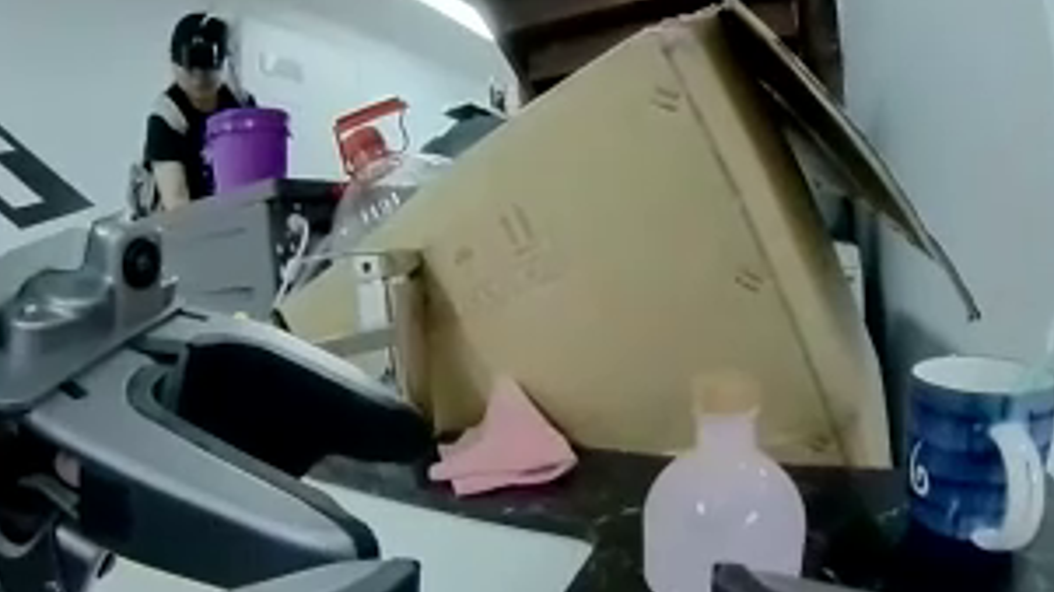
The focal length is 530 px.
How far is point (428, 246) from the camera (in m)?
0.440
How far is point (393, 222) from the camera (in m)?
0.454
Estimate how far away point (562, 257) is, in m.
0.379
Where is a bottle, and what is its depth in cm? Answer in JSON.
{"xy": [723, 502], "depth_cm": 21.6}
